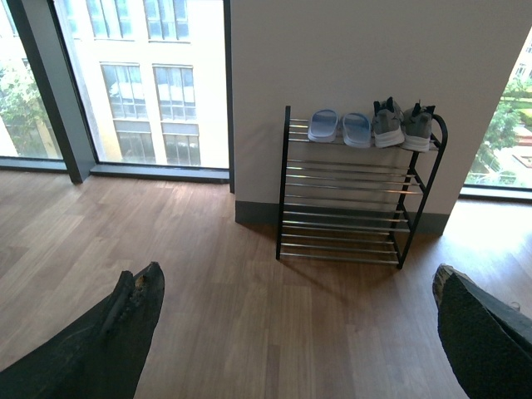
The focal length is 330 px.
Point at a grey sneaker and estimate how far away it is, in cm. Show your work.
Position in the image: (388, 128)
Endpoints: (386, 101), (389, 146)
Size in pixels = √((389 − 386)² + (146 − 101)²) = 45 px
True size ≈ 13.1 cm
Depth = focal length × true size ÷ size in pixels = 330 × 13.1 ÷ 45 = 96.1 cm
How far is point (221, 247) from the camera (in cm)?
129.3
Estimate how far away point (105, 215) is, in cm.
149.6
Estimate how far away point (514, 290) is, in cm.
117.8
